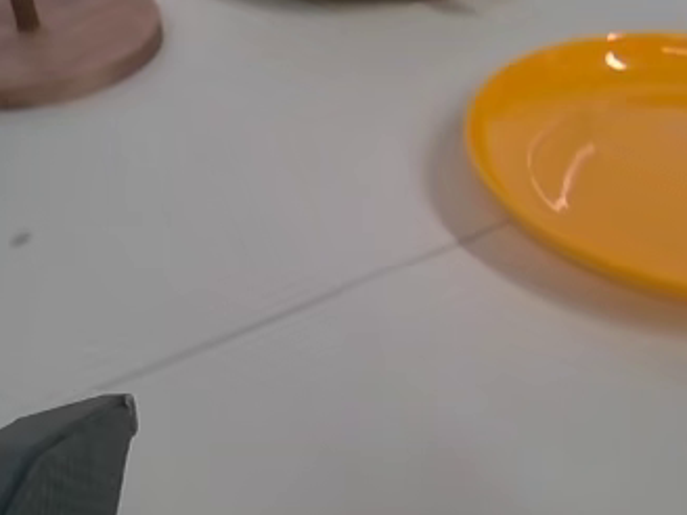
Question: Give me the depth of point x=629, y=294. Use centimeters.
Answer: About 29.0 cm

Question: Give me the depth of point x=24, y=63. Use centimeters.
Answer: About 42.2 cm

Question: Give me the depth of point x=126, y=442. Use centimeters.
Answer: About 9.7 cm

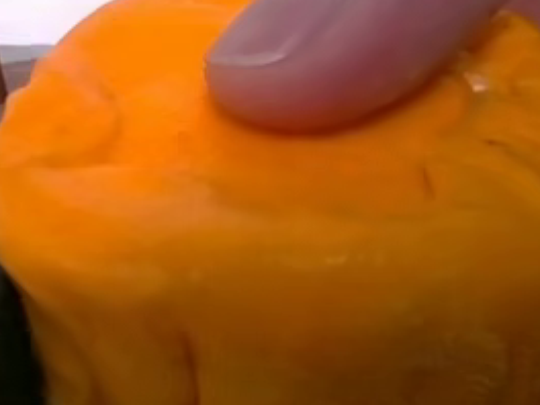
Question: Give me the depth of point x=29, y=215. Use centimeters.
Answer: About 6.1 cm

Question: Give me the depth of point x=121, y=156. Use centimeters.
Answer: About 6.3 cm

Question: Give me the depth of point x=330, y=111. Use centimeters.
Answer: About 6.4 cm

